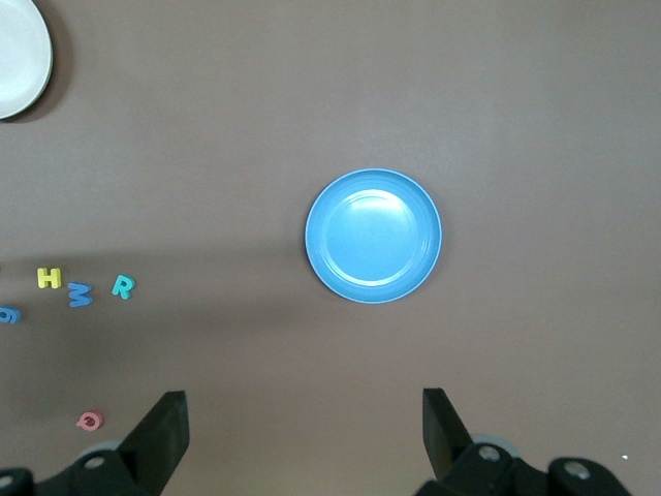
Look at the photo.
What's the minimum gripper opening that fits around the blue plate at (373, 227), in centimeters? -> 19.7 cm
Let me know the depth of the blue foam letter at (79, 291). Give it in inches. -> 24.4 in
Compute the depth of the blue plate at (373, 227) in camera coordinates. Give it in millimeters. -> 600 mm
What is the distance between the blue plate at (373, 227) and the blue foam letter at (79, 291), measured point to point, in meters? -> 0.469 m
